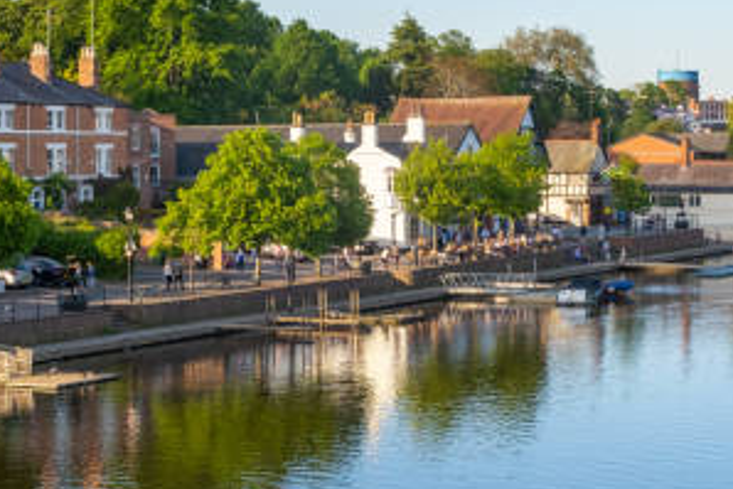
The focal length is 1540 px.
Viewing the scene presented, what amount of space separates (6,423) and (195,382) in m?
11.4

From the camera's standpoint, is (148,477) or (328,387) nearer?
(148,477)

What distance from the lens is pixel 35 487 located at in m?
45.7

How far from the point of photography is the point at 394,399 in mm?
61426

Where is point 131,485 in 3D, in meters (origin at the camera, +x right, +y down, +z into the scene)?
(-7.11, 7.30, 46.36)

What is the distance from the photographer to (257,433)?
54.3 meters

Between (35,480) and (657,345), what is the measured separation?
135 feet

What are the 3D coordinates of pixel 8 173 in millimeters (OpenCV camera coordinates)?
(-16245, -3238, 69368)

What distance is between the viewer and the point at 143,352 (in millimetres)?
71731

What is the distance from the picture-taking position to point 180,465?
161 ft

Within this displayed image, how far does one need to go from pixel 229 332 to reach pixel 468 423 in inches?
928

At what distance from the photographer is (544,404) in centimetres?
6176

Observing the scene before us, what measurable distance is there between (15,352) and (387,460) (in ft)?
63.5

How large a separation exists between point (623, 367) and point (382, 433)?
2022 centimetres

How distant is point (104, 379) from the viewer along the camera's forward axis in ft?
207

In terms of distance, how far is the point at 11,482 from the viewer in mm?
46243

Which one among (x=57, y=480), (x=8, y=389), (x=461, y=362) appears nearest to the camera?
(x=57, y=480)

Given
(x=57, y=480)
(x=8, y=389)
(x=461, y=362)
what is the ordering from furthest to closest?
(x=461, y=362) → (x=8, y=389) → (x=57, y=480)

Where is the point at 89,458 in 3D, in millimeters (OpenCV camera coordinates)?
(-8958, 6929, 49508)

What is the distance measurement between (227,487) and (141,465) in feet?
12.7

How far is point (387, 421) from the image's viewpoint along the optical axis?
57093 mm

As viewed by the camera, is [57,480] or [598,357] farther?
[598,357]
